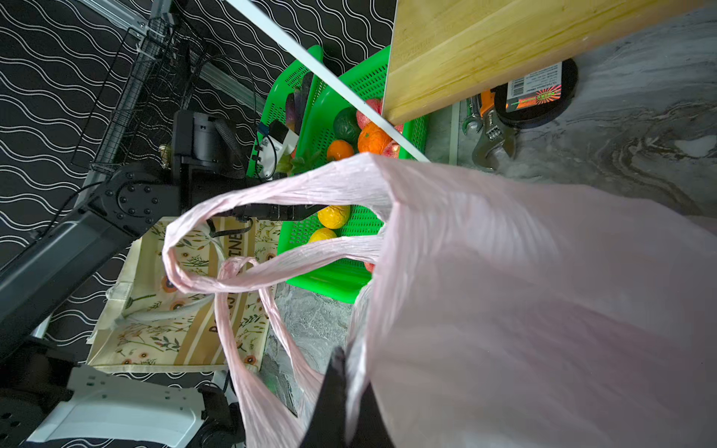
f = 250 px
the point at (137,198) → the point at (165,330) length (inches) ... 11.4
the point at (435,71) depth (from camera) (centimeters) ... 23.0
